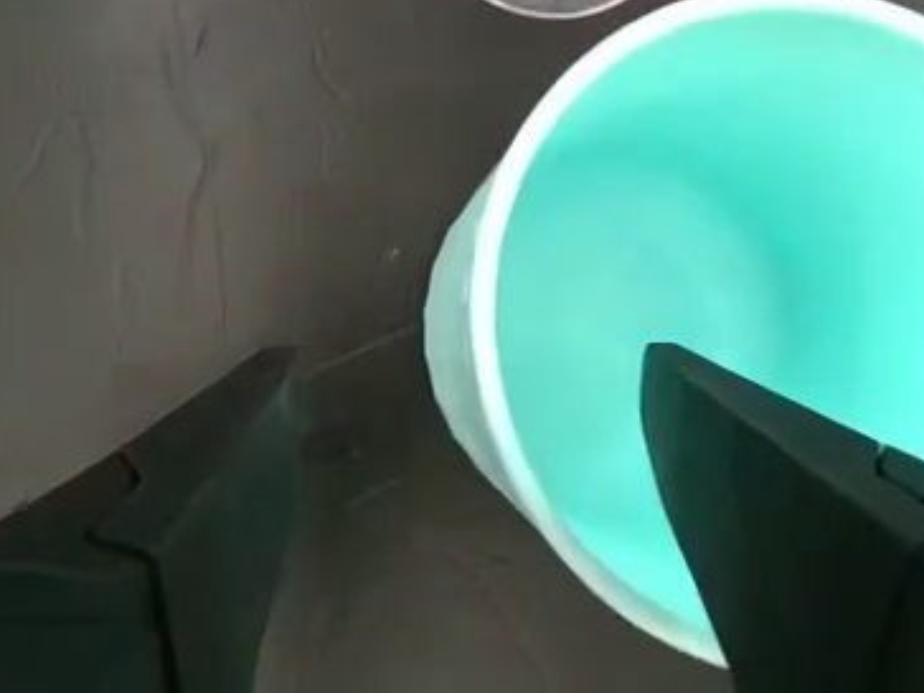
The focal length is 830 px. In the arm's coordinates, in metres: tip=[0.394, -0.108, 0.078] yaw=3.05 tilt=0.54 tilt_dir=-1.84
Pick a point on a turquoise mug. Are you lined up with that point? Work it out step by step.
Turquoise mug: pixel (800, 310)
Spot straight below the gripper: (476, 387)
Gap right in the image ≈ 0.078 m
Gap up in the image ≈ 0.016 m
Image right, in the arm's axes = (cos(yaw), sin(yaw)) = (cos(3.05), sin(3.05)) = (-0.996, 0.091)
Image up, in the arm's axes = (-sin(yaw), cos(yaw)) = (-0.091, -0.996)
Move = gap right × image right + gap up × image up = 0.078 × (-0.996, 0.091) + 0.016 × (-0.091, -0.996) = (-0.079, -0.009) m
Target = tip + move = (0.394, -0.108) + (-0.079, -0.009) = (0.315, -0.117) m
Distance to move = √((-0.079)² + (-0.009)²) = 0.080 m
Lined up (within 0.02 m)? 0.080 ≥ 0.02, so no
